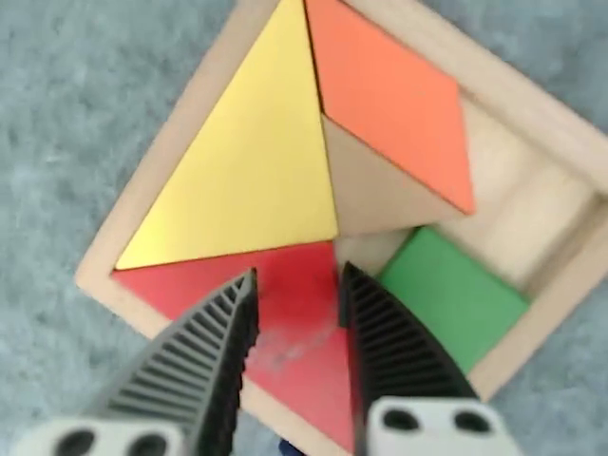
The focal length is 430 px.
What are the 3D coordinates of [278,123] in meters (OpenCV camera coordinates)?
(-0.004, -0.025, 0.108)

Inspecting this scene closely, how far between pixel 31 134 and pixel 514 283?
137 millimetres

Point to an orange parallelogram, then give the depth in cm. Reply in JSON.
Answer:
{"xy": [389, 105], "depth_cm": 10.5}

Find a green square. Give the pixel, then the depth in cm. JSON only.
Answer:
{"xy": [446, 294], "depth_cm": 11.4}

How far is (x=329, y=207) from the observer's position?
0.368ft

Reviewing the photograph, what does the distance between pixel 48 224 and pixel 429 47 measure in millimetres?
113

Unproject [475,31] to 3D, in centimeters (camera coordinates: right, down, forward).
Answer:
(4.4, -4.6, 10.5)

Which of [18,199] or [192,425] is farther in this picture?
[18,199]

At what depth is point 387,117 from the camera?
10.6cm

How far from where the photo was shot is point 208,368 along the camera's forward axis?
0.284ft

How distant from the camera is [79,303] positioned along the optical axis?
0.418ft

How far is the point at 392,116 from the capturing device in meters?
0.106

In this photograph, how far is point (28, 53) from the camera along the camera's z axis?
0.115 m

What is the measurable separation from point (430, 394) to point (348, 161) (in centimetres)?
5.7

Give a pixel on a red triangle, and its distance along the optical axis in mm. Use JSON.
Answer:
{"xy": [294, 351], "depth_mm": 122}

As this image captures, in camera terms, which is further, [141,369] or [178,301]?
[178,301]

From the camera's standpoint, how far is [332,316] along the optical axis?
0.119 meters

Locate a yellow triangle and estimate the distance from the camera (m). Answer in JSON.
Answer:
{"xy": [246, 170], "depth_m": 0.112}

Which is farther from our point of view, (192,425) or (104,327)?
(104,327)

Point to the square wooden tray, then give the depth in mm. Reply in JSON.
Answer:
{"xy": [538, 100], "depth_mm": 103}

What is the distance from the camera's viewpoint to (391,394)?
8.0cm

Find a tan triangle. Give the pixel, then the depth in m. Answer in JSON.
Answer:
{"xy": [370, 189], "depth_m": 0.110}

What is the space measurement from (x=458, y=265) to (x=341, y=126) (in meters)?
0.047
